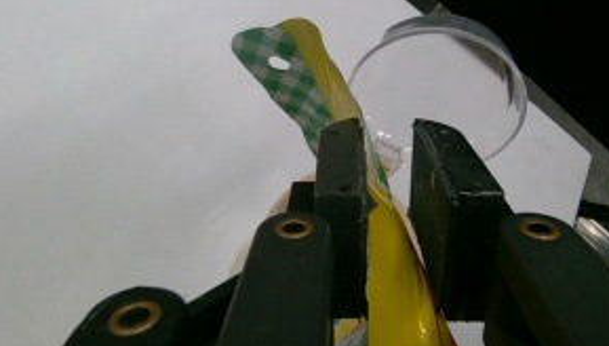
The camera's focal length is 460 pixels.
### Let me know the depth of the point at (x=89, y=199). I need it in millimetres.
About 279 mm.

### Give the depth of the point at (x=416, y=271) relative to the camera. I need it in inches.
About 3.5 in.

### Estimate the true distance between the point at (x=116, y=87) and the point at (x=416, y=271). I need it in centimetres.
About 27.8 cm.

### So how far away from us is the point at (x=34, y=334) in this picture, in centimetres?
About 24.5 cm.

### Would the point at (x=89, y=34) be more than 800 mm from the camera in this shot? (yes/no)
No.

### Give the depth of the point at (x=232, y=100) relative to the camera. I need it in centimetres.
About 33.9 cm.

